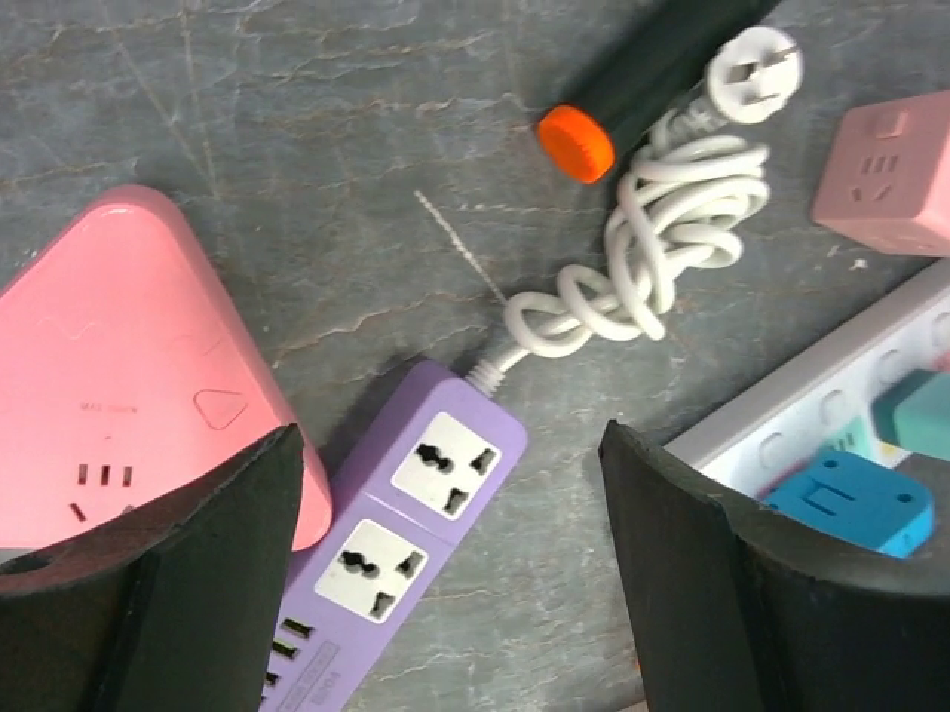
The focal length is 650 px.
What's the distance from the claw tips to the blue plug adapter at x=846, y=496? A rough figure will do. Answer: 0.23 m.
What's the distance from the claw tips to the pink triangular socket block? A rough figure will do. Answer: 0.12 m.
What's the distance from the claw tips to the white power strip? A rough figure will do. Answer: 0.24 m.
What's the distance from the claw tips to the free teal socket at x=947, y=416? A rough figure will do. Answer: 0.27 m.
